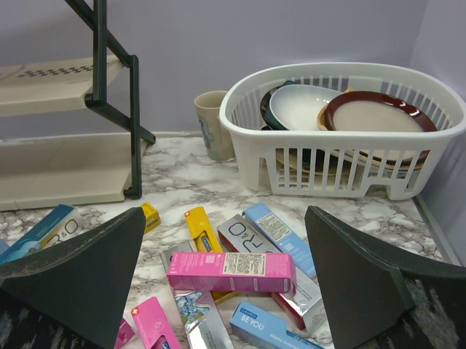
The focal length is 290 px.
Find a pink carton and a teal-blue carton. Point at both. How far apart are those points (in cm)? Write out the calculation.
Pink carton: pixel (193, 270), depth ≈ 37.0 cm
Teal-blue carton: pixel (259, 216), depth ≈ 48.5 cm
Offset across the image ≈ 11.0 cm
Depth offset = 48.5 - 37.0 = 11.5 cm
Straight-line distance = √(offset across the image² + depth offset²) = √(11.0² + 11.5²) = 15.9 cm
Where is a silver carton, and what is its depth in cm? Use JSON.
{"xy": [204, 327], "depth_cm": 34.6}
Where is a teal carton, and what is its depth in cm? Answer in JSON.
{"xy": [62, 225], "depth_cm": 50.2}
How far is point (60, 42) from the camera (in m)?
0.680
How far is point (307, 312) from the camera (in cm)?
35.3
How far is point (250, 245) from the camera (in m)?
0.430
